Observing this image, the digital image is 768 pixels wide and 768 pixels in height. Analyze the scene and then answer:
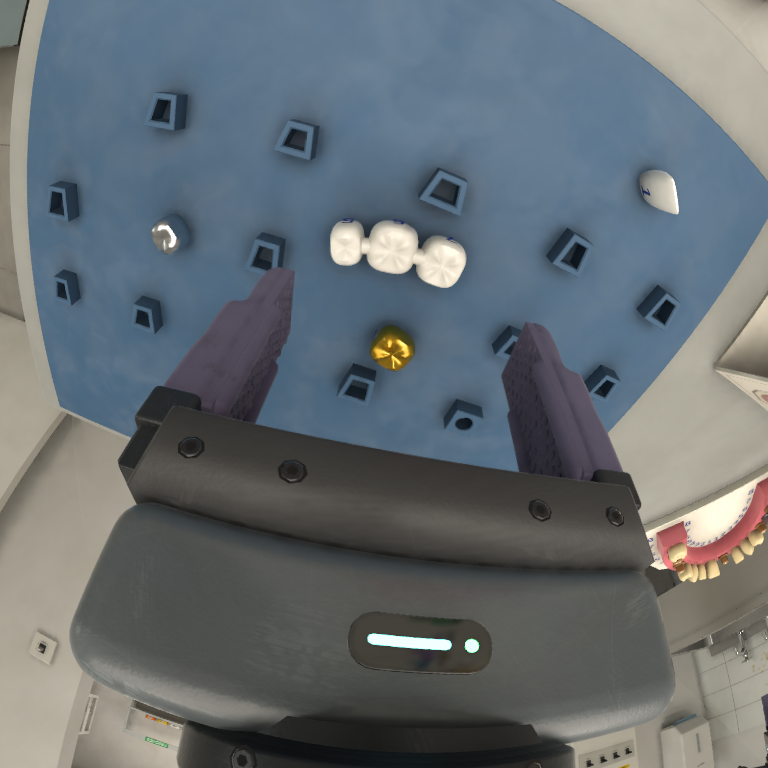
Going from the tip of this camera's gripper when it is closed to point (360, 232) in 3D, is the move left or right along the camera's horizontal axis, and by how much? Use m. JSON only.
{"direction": "left", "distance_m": 0.021}

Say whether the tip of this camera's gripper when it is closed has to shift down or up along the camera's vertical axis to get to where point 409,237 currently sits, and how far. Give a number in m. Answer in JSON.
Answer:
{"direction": "up", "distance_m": 0.052}

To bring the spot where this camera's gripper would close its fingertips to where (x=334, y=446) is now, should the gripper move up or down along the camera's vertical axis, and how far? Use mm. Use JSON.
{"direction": "down", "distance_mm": 33}

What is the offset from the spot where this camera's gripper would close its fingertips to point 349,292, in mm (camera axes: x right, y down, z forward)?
(-29, -32, 84)

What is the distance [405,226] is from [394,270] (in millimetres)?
24

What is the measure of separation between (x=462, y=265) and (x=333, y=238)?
69 millimetres

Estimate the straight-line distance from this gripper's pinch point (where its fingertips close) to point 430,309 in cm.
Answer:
9.3

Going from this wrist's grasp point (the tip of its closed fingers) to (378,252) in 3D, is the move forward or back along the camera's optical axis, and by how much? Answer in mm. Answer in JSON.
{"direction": "forward", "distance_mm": 49}

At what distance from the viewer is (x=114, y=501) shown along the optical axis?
3.829 feet

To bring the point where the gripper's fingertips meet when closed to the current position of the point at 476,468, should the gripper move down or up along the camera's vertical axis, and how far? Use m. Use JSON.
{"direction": "down", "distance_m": 0.038}

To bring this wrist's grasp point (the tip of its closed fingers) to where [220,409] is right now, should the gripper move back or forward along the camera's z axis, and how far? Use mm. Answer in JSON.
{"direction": "back", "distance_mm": 68}

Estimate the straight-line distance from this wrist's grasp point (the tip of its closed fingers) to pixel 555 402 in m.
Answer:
0.066

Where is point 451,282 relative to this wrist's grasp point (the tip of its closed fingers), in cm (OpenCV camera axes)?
(2.8, -3.2, 5.6)

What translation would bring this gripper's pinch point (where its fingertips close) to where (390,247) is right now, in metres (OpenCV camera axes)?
(-0.005, -0.048, 0.047)

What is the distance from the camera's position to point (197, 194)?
0.197 metres

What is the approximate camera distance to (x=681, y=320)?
225 mm

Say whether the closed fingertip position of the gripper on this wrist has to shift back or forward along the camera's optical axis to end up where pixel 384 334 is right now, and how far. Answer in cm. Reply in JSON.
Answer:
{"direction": "forward", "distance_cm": 8.5}

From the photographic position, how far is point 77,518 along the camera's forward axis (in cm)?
105.2

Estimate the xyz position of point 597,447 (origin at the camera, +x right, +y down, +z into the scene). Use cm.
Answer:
(5.7, 1.7, 9.5)

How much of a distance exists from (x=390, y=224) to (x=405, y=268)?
25mm
